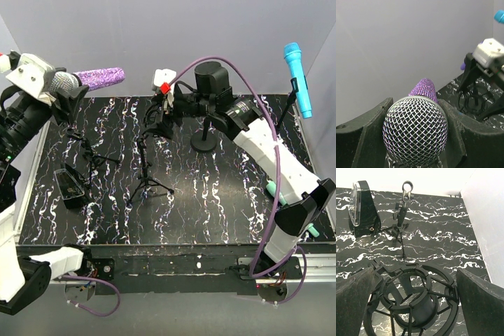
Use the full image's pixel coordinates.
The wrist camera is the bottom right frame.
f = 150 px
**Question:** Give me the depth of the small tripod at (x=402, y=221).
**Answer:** 45.1 centimetres

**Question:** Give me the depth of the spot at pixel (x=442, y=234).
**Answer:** 65.9 centimetres

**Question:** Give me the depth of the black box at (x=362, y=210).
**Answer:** 43.4 centimetres

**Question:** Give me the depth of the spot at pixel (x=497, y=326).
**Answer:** 7.5 centimetres

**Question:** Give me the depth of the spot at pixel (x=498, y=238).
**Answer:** 60.6 centimetres

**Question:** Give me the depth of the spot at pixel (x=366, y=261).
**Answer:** 50.9 centimetres

